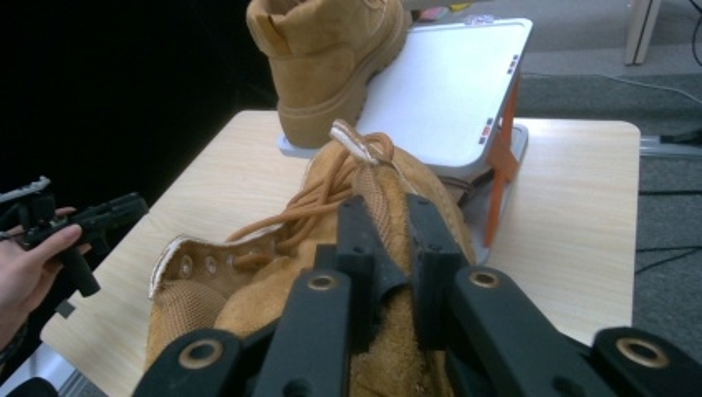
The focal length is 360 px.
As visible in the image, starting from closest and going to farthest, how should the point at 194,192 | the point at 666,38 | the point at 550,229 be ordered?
the point at 550,229 < the point at 194,192 < the point at 666,38

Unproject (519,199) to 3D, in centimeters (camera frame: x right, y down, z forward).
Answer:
(22.4, 0.1, 47.6)

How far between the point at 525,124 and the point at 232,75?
1388mm

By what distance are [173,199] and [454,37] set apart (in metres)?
0.61

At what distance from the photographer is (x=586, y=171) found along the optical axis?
469 millimetres

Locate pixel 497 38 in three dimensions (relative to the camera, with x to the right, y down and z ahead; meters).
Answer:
(0.175, -0.190, 0.425)

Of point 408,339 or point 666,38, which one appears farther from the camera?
point 666,38

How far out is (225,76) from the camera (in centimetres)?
157.8

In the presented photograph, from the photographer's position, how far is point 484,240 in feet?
1.42

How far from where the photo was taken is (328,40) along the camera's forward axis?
1.103 ft

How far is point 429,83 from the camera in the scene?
1.349ft

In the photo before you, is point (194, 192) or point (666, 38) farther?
point (666, 38)

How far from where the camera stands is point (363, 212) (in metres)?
0.10

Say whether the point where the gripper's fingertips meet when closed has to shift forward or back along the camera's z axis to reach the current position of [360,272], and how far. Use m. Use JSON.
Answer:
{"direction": "back", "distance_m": 0.035}

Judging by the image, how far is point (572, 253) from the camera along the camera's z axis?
0.40 meters

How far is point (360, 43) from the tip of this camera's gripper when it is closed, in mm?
312

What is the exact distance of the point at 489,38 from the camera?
1.418 ft

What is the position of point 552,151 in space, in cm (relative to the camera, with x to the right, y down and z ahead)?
(28.6, -6.7, 50.8)

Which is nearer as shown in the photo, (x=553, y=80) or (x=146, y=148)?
(x=146, y=148)

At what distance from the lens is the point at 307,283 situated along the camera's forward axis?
0.226 feet

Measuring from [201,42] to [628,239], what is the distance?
1538mm

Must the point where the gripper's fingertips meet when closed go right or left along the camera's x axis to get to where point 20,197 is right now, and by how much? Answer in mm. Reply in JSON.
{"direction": "left", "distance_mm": 404}

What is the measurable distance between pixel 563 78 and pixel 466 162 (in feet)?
5.08

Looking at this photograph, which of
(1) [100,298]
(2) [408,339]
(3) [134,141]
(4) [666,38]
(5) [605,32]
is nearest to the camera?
(2) [408,339]

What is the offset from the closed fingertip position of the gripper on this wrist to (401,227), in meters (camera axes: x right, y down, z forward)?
(0.005, 0.001, -0.017)

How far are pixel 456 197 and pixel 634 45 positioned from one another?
152.9 cm

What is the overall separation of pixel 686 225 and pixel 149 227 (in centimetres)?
139.1
